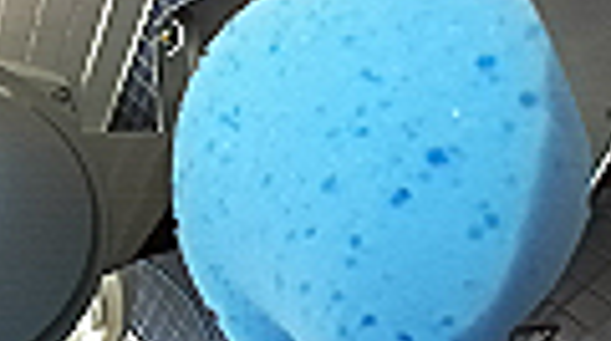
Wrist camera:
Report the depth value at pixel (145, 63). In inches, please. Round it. 45 in
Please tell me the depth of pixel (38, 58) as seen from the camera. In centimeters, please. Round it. 111 cm
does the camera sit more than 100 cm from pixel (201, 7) no
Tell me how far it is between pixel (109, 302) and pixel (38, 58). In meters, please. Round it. 0.75 m
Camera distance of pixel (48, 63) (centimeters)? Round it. 114 cm
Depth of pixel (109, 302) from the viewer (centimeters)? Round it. 69 cm
